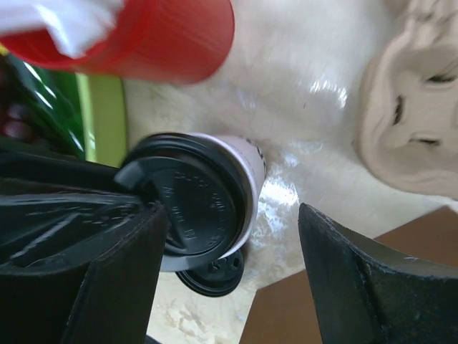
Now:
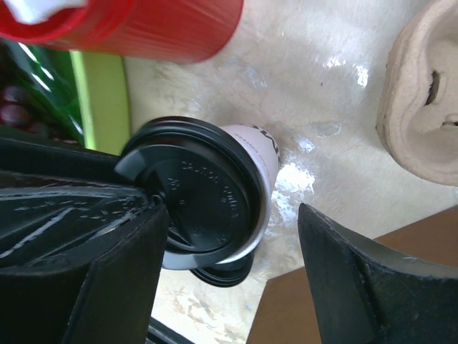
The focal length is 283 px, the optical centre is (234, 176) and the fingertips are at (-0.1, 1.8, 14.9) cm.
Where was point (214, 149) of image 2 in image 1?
[205, 161]
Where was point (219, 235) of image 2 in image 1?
[208, 238]
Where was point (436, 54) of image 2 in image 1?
[400, 82]
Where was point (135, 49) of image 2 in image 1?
[138, 72]
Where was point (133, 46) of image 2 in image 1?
[136, 70]
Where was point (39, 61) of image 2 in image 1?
[44, 82]
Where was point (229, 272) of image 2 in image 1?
[219, 283]
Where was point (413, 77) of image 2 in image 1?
[380, 100]
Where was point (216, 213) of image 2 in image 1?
[206, 218]
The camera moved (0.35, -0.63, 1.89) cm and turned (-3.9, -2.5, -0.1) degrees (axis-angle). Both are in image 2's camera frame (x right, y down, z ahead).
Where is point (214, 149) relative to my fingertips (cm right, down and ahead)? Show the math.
In image 1: (205, 161)
Lens distortion: small
With the camera's turn undone = (205, 161) rotated by (3.9, 2.5, 0.1) degrees = (217, 142)
Parallax in y = 142 − 149 = -7 px, too small to triangulate
Depth ≈ 13.5 cm
Right of the camera = (x − centre x) × depth ÷ focal length = (214 − 234) × 13.5 ÷ 283 = -1.0 cm
Down from the camera = (y − centre y) × depth ÷ focal length = (149 − 176) × 13.5 ÷ 283 = -1.3 cm
From the fingertips = (right, down, depth) − fingertips = (-1.0, -1.3, 13.5) − (-0.1, 1.8, 14.9) = (-0.9, -3.1, -1.4) cm
Is that point where the fingertips would close? no
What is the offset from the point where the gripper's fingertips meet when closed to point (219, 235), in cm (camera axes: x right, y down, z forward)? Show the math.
In image 1: (208, 238)
Lens distortion: small
With the camera's turn undone = (208, 238) rotated by (3.9, 2.5, 0.1) degrees = (221, 218)
Parallax in y = 218 − 235 = -17 px
Pixels from centre = 218 − 176 = 42 px
Depth = (focal length × move down − pixels from centre × move ahead) ÷ parallax = (283 × (-0.63) − 42 × 1.89) ÷ (-17) = (-178.29 − 79.38) ÷ (-17) = -257.67 ÷ (-17) = 15.2 cm
Right of the camera = (x − centre x) × depth ÷ focal length = (219 − 234) × 15.2 ÷ 283 = -0.8 cm
Down from the camera = (y − centre y) × depth ÷ focal length = (235 − 176) × 15.2 ÷ 283 = 3.2 cm
From the fingertips = (right, down, depth) − fingertips = (-0.8, 3.2, 15.2) − (-0.1, 1.8, 14.9) = (-0.7, 1.4, 0.3) cm
Is that point where the fingertips would close? yes
